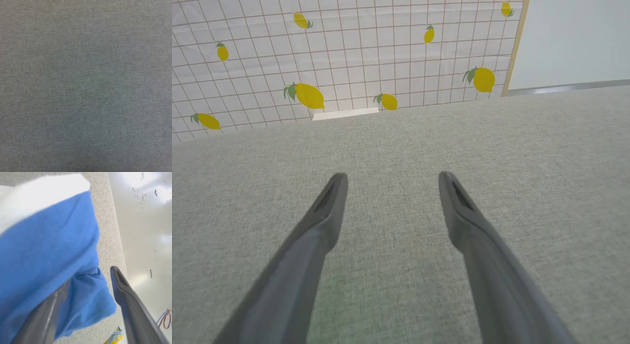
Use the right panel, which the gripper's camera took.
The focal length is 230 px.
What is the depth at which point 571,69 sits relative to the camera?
1.07 m

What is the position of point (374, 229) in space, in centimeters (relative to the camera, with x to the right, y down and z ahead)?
(-1.7, 3.6, 14.9)

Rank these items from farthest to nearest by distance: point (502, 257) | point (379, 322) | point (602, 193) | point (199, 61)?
point (199, 61), point (602, 193), point (379, 322), point (502, 257)

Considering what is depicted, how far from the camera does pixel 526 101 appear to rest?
0.993ft

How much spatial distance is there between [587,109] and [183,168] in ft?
1.48

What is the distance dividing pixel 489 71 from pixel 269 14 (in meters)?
0.68

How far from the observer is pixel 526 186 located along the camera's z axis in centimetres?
17.5

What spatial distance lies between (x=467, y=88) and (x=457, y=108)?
59.7 centimetres

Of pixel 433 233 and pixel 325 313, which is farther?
pixel 433 233

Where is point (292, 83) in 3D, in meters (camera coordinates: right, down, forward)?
(-0.334, -0.273, 0.694)

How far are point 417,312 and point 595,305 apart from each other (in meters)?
0.08

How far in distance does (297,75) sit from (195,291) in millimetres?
695

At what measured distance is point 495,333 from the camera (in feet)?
0.22

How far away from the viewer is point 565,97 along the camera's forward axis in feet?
1.03

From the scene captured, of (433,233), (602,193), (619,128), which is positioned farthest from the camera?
(619,128)

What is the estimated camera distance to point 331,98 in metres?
0.75

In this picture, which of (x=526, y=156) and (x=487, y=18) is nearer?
(x=526, y=156)

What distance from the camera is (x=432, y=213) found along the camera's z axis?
157mm

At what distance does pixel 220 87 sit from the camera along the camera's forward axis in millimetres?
653

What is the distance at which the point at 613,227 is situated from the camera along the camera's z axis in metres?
0.15

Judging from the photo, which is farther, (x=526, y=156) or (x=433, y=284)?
(x=526, y=156)

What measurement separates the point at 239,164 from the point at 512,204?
243 millimetres

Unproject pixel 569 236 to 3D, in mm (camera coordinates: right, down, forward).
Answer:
(97, 37, 142)
